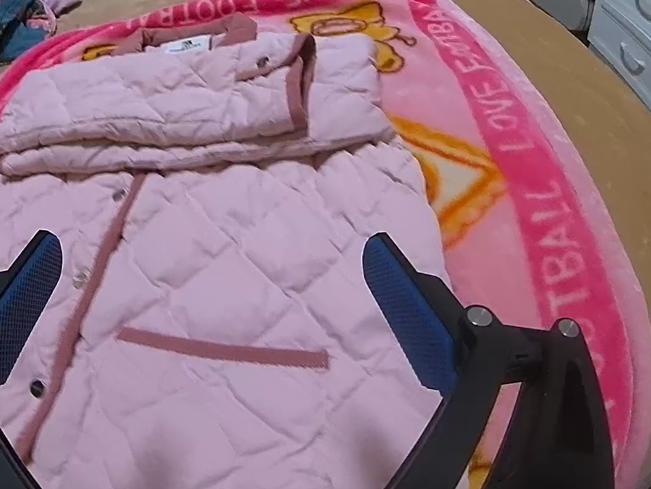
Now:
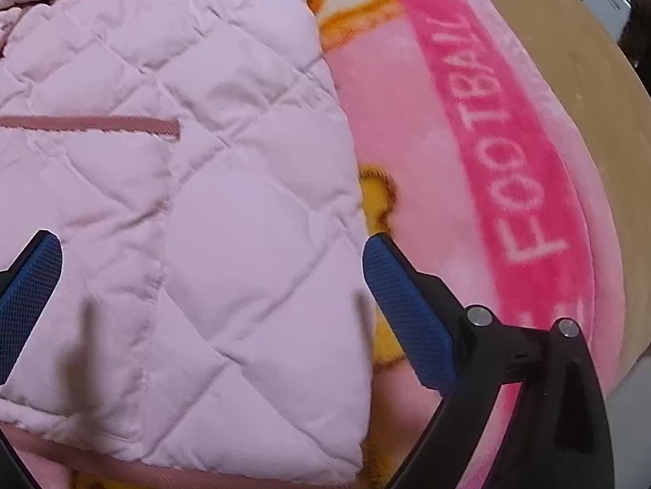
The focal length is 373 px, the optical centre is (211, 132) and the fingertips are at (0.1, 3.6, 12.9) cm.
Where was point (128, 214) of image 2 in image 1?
[295, 445]
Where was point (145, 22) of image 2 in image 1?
[279, 227]
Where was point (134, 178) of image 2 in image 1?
[298, 416]
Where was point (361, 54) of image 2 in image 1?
[474, 251]
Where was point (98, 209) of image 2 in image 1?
[268, 441]
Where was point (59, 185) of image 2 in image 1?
[227, 417]
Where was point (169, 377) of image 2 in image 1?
out of view
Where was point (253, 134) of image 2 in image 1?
[392, 364]
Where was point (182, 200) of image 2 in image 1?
[335, 425]
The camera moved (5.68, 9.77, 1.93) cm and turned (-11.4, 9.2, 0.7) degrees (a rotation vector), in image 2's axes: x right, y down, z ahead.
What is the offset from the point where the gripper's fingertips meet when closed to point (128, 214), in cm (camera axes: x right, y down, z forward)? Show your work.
In image 1: (295, 445)
Lens distortion: too large to triangulate
Depth by eye ≈ 16.1 cm
Right of the camera = (x − centre x) × depth / focal length = (128 − 211) × 16.1 / 373 = -3.6 cm
Down from the camera = (y − centre y) × depth / focal length = (214 − 132) × 16.1 / 373 = 3.5 cm
From the fingertips = (right, down, depth) − fingertips = (-3.6, 3.5, 16.1) − (0.1, 3.6, 12.9) = (-3.7, -0.1, 3.2) cm
Between the fingers? no
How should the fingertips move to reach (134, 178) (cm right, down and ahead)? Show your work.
In image 1: (298, 416)
Lens distortion: too large to triangulate
Depth by eye ≈ 17.4 cm
Right of the camera = (x − centre x) × depth / focal length = (134 − 211) × 17.4 / 373 = -3.6 cm
Down from the camera = (y − centre y) × depth / focal length = (178 − 132) × 17.4 / 373 = 2.1 cm
From the fingertips = (right, down, depth) − fingertips = (-3.6, 2.1, 17.4) − (0.1, 3.6, 12.9) = (-3.7, -1.5, 4.5) cm
Between the fingers? no
